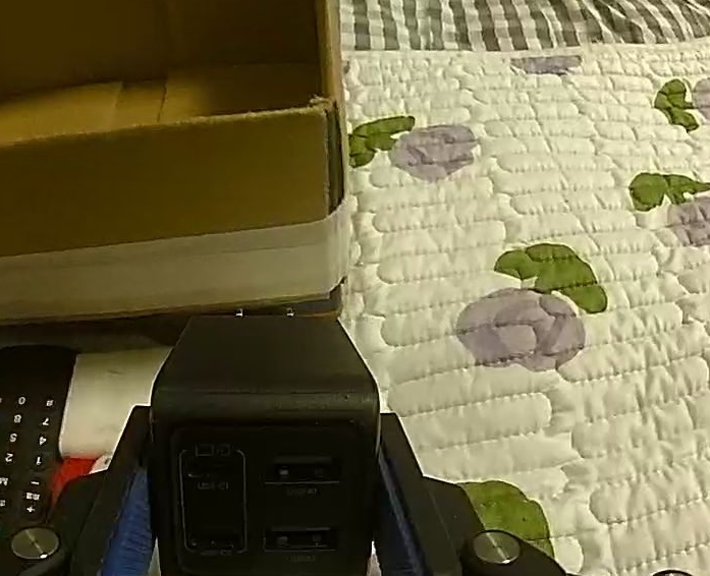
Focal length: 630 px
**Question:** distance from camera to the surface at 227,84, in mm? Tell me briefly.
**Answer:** 339 millimeters from the camera.

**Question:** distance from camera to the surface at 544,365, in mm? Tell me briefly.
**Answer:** 226 millimeters from the camera.

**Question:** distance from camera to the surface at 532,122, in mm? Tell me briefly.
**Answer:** 323 millimeters from the camera.

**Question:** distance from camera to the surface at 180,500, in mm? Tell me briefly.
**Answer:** 97 millimeters from the camera.

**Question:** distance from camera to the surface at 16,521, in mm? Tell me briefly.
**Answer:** 183 millimeters from the camera.

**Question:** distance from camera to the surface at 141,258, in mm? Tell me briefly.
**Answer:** 200 millimeters from the camera.

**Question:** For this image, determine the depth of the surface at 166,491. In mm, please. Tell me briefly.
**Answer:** Roughly 96 millimeters.

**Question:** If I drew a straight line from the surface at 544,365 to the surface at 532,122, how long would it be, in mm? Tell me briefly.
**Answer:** Roughly 154 millimeters in a straight line.

